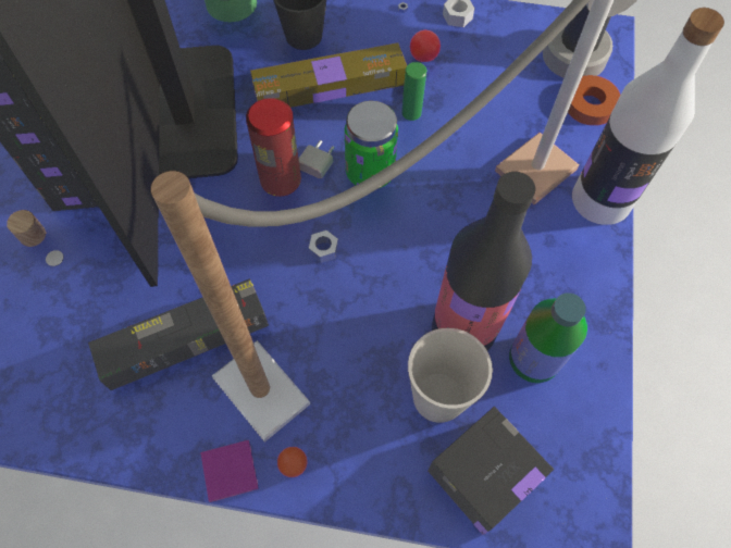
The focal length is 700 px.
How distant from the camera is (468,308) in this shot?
0.673 meters

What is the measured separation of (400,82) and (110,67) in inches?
17.08

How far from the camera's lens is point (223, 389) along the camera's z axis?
0.765 metres

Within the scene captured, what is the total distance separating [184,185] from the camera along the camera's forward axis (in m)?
0.403

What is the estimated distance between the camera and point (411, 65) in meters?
0.878

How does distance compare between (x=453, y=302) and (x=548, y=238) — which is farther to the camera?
(x=548, y=238)

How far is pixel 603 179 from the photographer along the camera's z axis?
31.79 inches

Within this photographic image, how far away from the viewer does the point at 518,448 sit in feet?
2.292

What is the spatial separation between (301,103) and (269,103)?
171 millimetres

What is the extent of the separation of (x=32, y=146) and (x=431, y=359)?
49.4cm

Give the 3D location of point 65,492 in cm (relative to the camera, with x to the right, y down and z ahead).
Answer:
(-67.3, 49.0, 156.0)

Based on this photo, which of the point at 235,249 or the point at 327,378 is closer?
the point at 327,378

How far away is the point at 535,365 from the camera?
740mm

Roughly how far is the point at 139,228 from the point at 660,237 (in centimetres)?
154.6

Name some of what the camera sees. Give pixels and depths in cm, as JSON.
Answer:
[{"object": "ball", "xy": [424, 46], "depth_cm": 95.5}, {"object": "nut", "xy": [458, 16], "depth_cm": 100.5}, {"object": "bottle", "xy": [487, 264], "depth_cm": 61.1}, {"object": "cylinder", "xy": [413, 90], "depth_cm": 89.0}]

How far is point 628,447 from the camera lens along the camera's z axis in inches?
29.71

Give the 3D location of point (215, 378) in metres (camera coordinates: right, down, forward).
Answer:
(-0.166, 0.116, 0.770)
